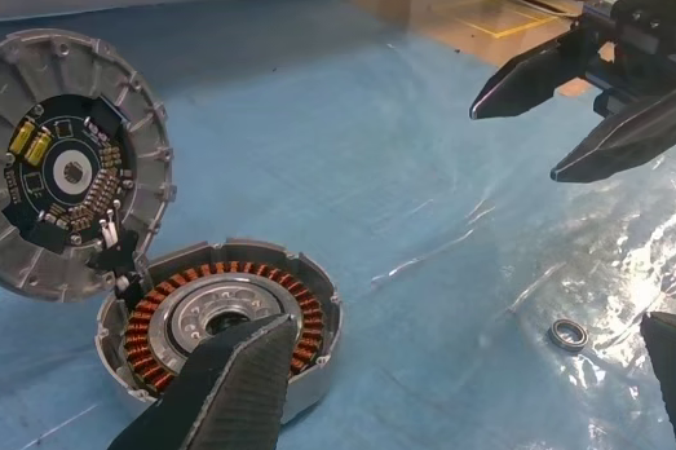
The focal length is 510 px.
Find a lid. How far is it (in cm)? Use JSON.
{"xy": [78, 158], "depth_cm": 17.7}
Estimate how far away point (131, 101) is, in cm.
18.9
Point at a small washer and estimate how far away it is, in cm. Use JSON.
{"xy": [566, 332], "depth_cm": 27.5}
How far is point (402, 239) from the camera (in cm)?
31.5
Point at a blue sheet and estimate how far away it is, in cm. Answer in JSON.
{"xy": [425, 167], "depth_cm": 38.7}
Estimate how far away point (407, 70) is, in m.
0.531
